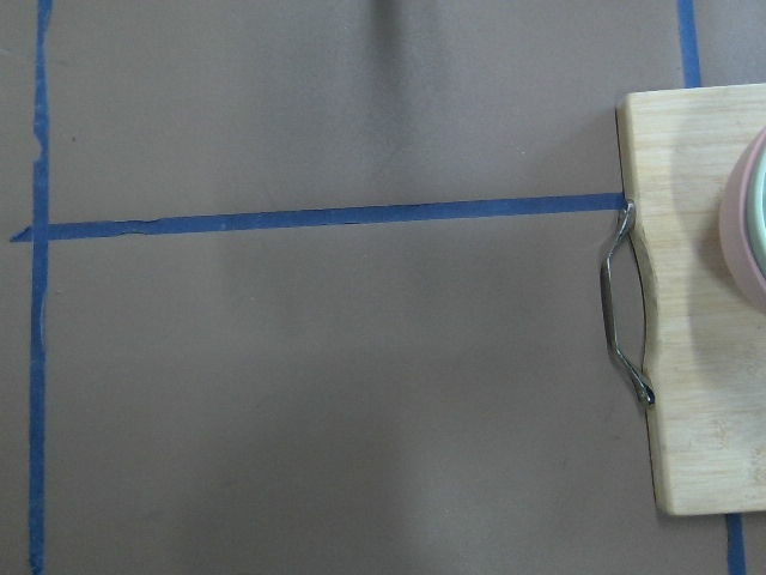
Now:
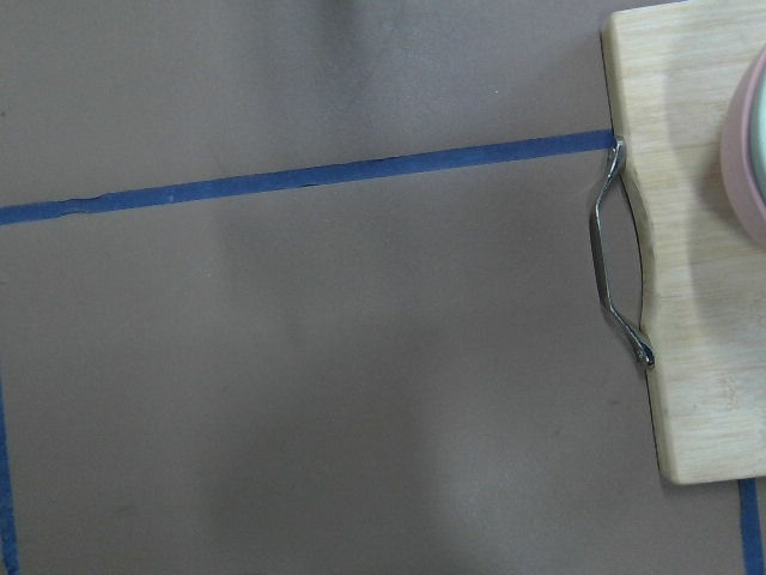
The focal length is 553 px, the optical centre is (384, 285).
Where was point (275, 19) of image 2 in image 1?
[331, 75]
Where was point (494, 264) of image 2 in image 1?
[514, 304]
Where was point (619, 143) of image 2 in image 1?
[629, 205]
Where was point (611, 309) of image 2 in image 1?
[617, 352]
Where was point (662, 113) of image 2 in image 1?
[668, 182]
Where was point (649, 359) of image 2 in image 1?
[650, 399]
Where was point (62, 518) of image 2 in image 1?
[92, 520]
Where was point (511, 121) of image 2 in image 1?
[535, 179]
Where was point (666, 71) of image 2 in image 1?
[672, 146]
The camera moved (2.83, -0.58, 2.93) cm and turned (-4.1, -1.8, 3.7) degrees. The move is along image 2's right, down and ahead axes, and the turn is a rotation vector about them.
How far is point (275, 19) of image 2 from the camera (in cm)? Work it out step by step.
Match in image 1: (331, 75)
Lens distortion: small
Corrected for the turn = (331, 75) rotated by (4.1, 1.8, -3.7) degrees = (332, 33)
Disparity in x = 332 - 275 = 57 px
Pixels from centre = 332 - 384 = -52 px
Depth = (focal length × move right - pixels from centre × move ahead) / disparity = (553 × 2.83 - (-52) × 2.93) / 57 = (1564.99 - (-152.36)) / 57 = 1717.35 / 57 = 30.1 cm
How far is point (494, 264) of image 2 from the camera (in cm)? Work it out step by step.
Match in image 1: (514, 304)
Lens distortion: small
Corrected for the turn = (514, 304) rotated by (4.1, 1.8, -3.7) degrees = (532, 255)
Disparity in x = 532 - 494 = 38 px
Pixels from centre = 532 - 384 = 148 px
Depth = (focal length × move right - pixels from centre × move ahead) / disparity = (553 × 2.83 - 148 × 2.93) / 38 = (1564.99 - 433.64) / 38 = 1131.35 / 38 = 29.8 cm
